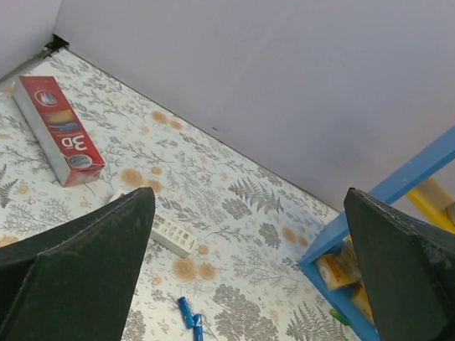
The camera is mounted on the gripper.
[request] the red toothpaste box seen at (72, 154), width
No need to be exact.
[reply] 7 cm.
[request] I want to know how far the blue battery seen at (184, 307) is from the red toothpaste box seen at (72, 154). No need to be exact.
[reply] 27 cm.
